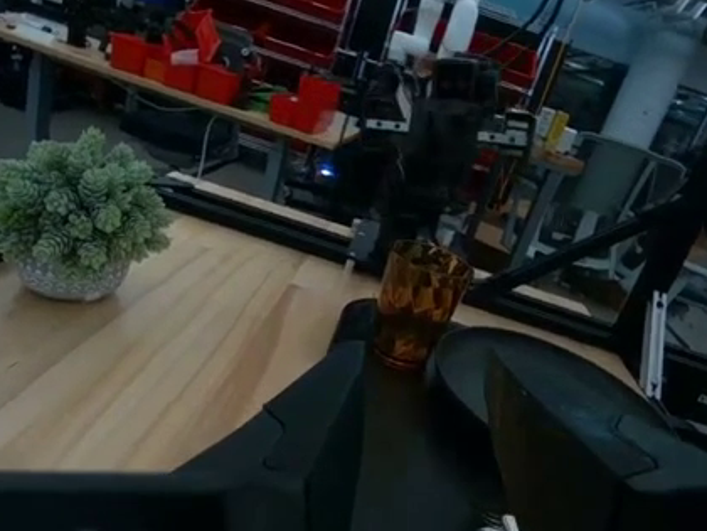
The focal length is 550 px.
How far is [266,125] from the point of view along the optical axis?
2230 millimetres

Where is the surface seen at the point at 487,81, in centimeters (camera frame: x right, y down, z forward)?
(14.4, -19.7, 58.2)

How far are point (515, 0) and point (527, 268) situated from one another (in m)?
4.05

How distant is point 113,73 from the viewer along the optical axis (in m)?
2.40

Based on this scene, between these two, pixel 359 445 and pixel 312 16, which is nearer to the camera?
pixel 359 445

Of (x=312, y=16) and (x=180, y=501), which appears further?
(x=312, y=16)

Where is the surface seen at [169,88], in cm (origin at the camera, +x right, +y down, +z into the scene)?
(-76.4, -73.5, 232.5)

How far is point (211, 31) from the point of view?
240.1cm

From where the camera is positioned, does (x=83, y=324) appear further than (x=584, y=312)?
No

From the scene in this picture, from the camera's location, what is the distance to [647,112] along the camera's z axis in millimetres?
4558

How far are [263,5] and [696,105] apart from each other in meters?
3.61

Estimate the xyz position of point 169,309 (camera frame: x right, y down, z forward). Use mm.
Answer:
(-179, 43, 542)

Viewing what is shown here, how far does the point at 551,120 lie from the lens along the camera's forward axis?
6.773ft

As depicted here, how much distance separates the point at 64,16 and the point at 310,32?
148.5 cm

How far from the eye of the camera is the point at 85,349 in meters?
0.45

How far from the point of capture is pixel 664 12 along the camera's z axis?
4.35 m

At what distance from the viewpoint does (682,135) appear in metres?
4.54

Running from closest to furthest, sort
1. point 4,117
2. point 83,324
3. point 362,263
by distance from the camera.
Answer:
point 83,324
point 362,263
point 4,117

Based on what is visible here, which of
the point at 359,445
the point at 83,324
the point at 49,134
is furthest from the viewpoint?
the point at 49,134

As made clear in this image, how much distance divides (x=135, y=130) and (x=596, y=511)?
3.72 meters

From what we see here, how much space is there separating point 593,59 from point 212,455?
17.195 feet

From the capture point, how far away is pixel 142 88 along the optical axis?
7.823 ft

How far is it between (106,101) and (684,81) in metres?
4.51
